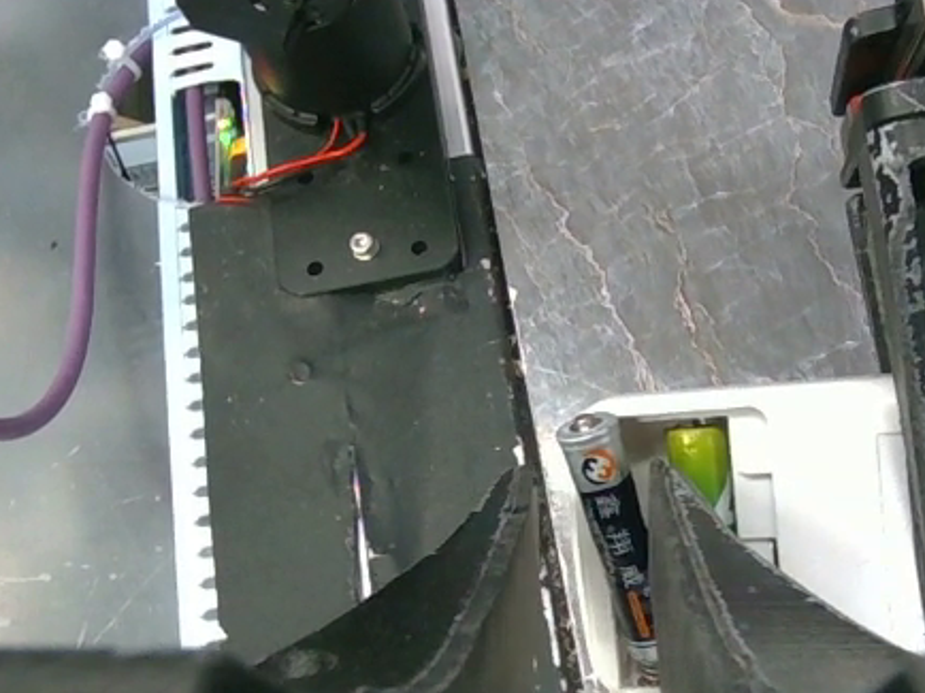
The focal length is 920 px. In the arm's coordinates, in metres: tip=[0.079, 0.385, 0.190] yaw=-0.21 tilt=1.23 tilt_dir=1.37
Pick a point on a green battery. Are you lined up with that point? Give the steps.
Green battery: at (698, 446)
Going straight down, the gripper lands at: (594, 486)
Gap right in the image: about 0.016 m
Gap up in the image: about 0.005 m
Image right, in the arm's axes = (cos(yaw), sin(yaw)) = (cos(-0.21), sin(-0.21)) = (0.978, -0.208)
Image up, in the arm's axes = (-sin(yaw), cos(yaw)) = (0.208, 0.978)
Move = gap right * image right + gap up * image up = 0.016 * (0.978, -0.208) + 0.005 * (0.208, 0.978) = (0.017, 0.002) m
Goal = tip + move = (0.079, 0.385) + (0.017, 0.002) = (0.096, 0.387) m
Length of the move = sqrt(0.017^2 + 0.002^2) = 0.017 m
Lined up (within 0.02 m)? 0.017 < 0.02, so yes
